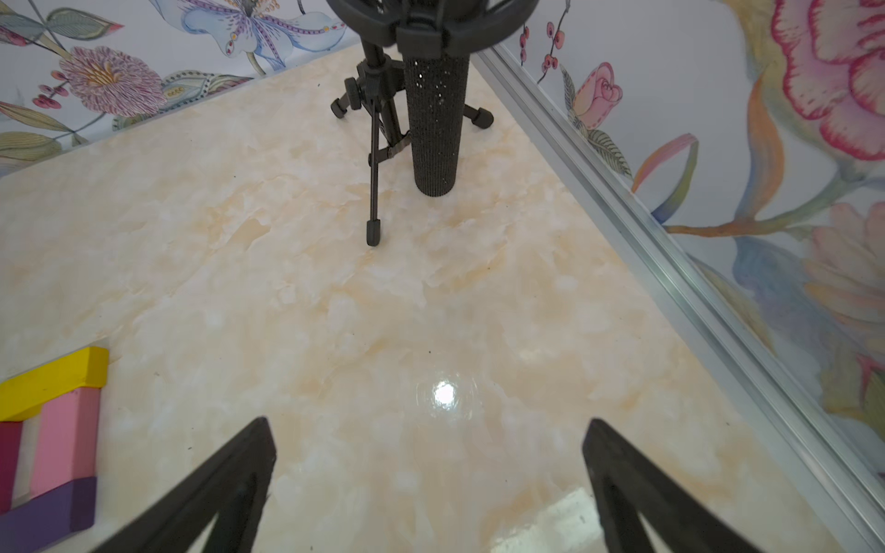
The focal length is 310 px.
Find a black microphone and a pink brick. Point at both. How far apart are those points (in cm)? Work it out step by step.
Black microphone: at (433, 120), depth ≈ 21.1 cm
Pink brick: at (67, 440), depth ≈ 22.2 cm
Difference in the image plane ≈ 33.7 cm
Depth difference = 22.2 − 21.1 = 1.1 cm
Straight-line distance = √(difference in the image plane² + depth difference²) = √(33.7² + 1.1²) = 33.7 cm
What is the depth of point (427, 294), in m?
0.262
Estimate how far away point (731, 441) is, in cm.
19.8
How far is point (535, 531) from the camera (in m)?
0.189
